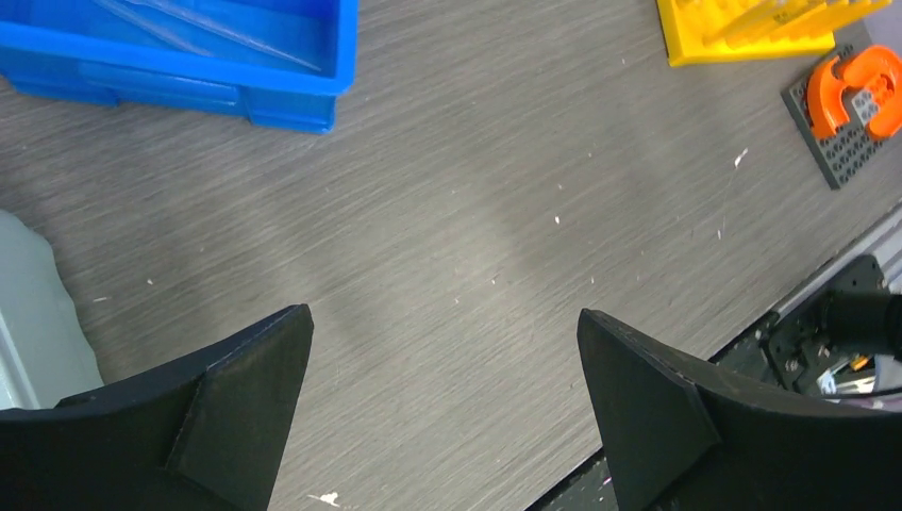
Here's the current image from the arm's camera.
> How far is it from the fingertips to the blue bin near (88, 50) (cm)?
Roughly 22.1 cm
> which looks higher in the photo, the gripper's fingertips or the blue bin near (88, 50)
The blue bin near (88, 50)
